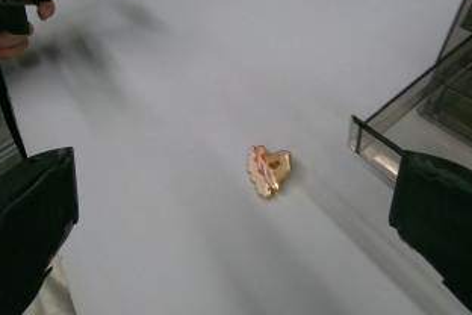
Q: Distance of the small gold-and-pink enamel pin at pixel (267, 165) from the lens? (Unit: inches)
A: 8.6
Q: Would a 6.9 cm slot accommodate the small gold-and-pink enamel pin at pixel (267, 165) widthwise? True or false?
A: true
